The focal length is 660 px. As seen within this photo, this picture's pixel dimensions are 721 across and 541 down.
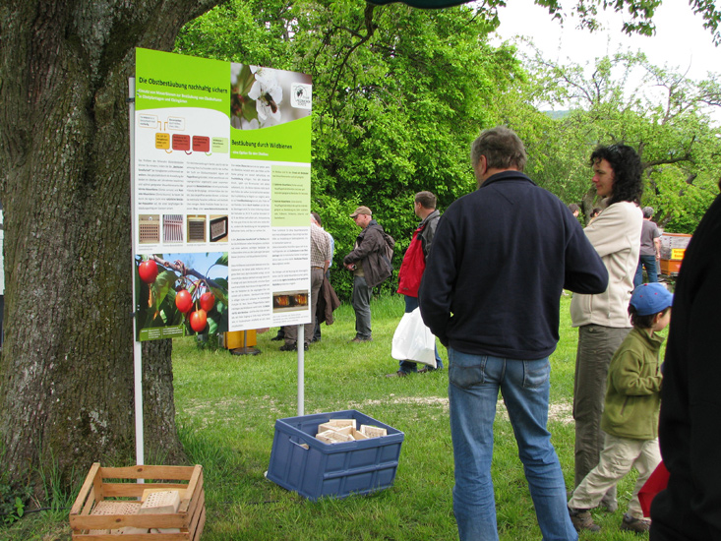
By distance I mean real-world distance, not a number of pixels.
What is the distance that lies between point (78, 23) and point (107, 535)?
8.81 feet

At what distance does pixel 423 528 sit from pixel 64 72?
3219 mm

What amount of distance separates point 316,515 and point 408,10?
234 inches

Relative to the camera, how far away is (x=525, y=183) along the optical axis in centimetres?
295

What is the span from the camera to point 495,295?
2.81 m

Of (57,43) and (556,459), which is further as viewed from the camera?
(57,43)

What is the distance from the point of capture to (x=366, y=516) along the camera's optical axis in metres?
3.74

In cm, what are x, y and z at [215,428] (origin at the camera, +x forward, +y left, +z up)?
(556, 123, -134)

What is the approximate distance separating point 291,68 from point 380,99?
8523mm

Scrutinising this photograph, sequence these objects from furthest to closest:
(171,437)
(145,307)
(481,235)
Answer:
(171,437) → (145,307) → (481,235)

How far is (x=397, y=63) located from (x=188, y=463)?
51.9 ft

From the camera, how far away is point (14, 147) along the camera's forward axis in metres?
3.76

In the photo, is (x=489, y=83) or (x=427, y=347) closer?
(x=427, y=347)

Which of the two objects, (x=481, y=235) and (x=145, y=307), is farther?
(x=145, y=307)

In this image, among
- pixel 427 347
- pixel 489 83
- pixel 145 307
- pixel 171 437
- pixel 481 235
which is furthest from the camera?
pixel 489 83

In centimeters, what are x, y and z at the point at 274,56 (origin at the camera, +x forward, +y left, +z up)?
(1720, 224, 561)

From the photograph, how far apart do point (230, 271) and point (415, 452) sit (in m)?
2.03

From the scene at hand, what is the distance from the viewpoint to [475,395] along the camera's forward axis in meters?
2.86

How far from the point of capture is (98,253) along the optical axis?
3.76 metres

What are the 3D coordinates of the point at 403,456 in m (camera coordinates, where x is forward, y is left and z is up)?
(4.80, -0.32, -1.36)

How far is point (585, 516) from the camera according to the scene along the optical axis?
3.59 metres

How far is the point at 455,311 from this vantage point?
115 inches

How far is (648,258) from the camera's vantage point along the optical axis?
12.5 m
